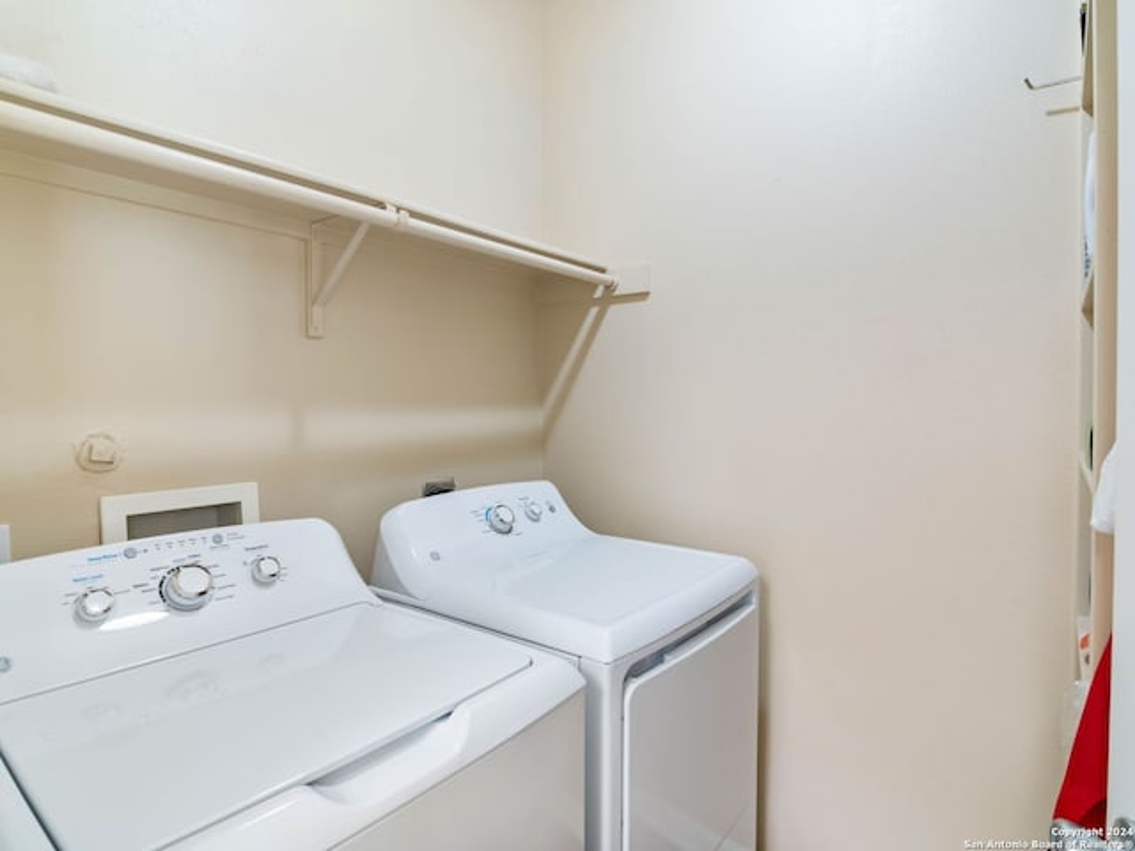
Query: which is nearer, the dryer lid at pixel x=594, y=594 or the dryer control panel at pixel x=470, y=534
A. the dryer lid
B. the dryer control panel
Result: A.
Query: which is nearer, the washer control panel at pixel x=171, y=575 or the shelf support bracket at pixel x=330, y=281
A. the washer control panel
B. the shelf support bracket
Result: A.
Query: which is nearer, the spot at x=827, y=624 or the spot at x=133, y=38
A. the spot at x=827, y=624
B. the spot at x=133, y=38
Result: B.
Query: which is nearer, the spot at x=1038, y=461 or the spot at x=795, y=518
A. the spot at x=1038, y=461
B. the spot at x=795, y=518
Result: A.
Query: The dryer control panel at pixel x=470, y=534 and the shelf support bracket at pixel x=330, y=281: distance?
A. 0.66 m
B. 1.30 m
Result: A.
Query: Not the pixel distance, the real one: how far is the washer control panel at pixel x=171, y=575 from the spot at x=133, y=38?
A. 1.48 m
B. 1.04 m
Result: B.
